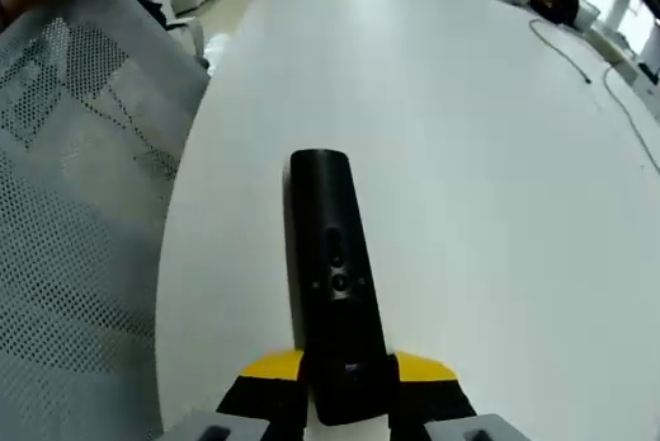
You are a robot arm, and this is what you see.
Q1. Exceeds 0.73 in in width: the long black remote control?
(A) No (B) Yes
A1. B

